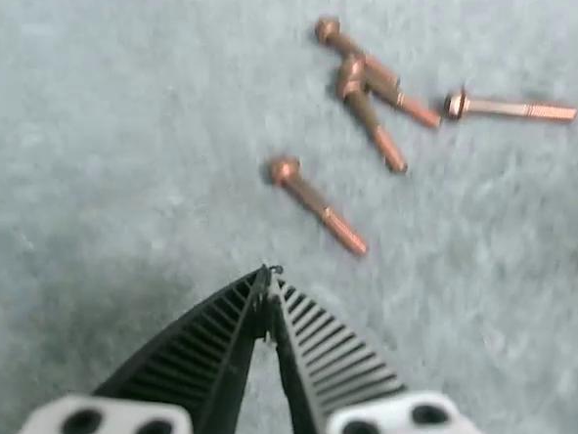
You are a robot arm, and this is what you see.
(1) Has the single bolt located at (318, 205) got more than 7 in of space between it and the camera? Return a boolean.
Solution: true
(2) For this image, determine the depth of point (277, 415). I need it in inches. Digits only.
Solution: 7.9
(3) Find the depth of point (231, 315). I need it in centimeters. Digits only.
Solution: 11.3
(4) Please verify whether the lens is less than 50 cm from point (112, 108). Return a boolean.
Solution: true
